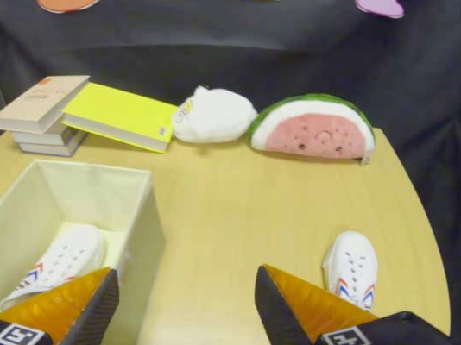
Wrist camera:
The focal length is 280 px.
**For my depth test, please say which of the watermelon-slice plush @ <312, 124> and the white shoe @ <350, 265> is the farther object. Tell me briefly.**
I think the watermelon-slice plush.

**Could you tell me the width of the white plush @ <216, 114>? Tell me briefly.**
Just about 179 millimetres.

**camera to the white plush @ <216, 114> distance pls
Tell me briefly.**
About 610 millimetres from the camera.

**How far does the white shoe @ <350, 265> sit from the white plush @ <216, 114>? Tell me briefly.**
443 millimetres or so.

